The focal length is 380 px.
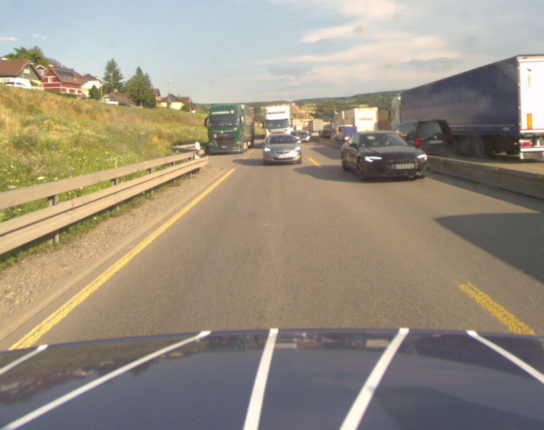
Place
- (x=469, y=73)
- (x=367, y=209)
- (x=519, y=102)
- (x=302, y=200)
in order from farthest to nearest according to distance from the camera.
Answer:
(x=469, y=73)
(x=519, y=102)
(x=302, y=200)
(x=367, y=209)

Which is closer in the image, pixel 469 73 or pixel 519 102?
pixel 519 102

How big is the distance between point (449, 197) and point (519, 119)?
729 cm

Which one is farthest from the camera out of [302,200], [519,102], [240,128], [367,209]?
[240,128]

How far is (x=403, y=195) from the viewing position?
9312 millimetres

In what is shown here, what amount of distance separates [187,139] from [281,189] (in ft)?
107

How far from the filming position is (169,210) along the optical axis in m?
8.60

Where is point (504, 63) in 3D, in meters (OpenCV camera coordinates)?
(8.90, -5.70, 13.79)

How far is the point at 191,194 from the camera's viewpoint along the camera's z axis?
1065cm

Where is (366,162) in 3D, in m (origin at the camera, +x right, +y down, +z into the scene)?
(2.80, -1.55, 11.29)

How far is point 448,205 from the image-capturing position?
813 centimetres

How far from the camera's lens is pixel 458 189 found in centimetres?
997

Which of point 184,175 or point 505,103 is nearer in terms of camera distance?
point 184,175

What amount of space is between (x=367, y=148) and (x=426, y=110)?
1193cm

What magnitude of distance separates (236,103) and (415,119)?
13.2 metres

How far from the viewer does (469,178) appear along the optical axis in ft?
33.8

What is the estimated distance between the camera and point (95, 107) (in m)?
64.6

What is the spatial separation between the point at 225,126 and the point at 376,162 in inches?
713

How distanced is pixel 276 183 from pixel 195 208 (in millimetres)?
4037

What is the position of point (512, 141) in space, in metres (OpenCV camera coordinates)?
(9.07, -2.75, 14.16)

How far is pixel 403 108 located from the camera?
1029 inches

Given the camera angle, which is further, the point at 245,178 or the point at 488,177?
the point at 245,178

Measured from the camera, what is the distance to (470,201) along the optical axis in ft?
27.7
